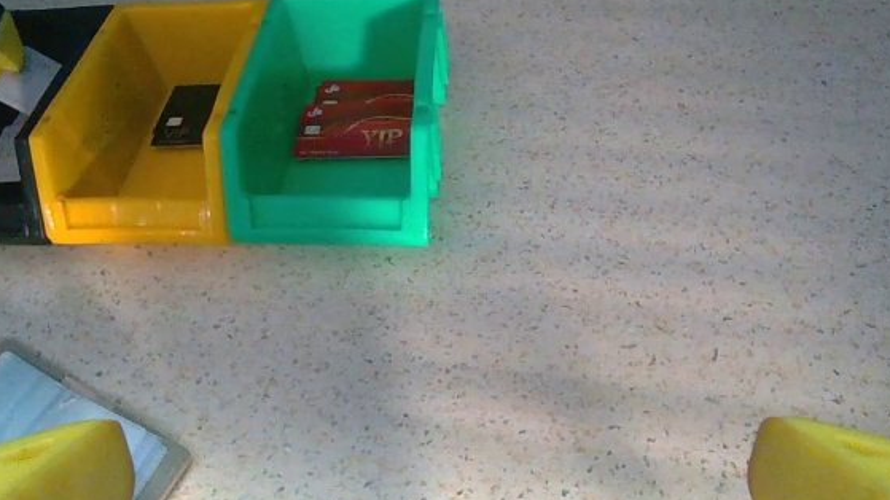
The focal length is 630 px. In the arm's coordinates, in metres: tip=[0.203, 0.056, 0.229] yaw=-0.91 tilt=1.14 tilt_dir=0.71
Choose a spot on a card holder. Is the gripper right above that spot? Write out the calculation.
Card holder: pixel (15, 411)
Going straight down, the gripper lands: below the picture
Gap right in the picture: about -0.255 m
Gap up in the picture: about 0.099 m
Picture right, in the arm's axes = (cos(yaw), sin(yaw)) = (cos(-0.91), sin(-0.91)) = (0.614, -0.790)
Picture up, in the arm's axes = (-sin(yaw), cos(yaw)) = (0.790, 0.614)
Move = gap right * picture right + gap up * picture up = -0.255 * (0.614, -0.790) + 0.099 * (0.790, 0.614) = (-0.078, 0.262) m
Goal = tip + move = (0.203, 0.056) + (-0.078, 0.262) = (0.125, 0.318) m
Distance to move = sqrt((-0.078)^2 + 0.262^2) = 0.273 m
Lined up (within 0.02 m)? 0.273 >= 0.02, so no
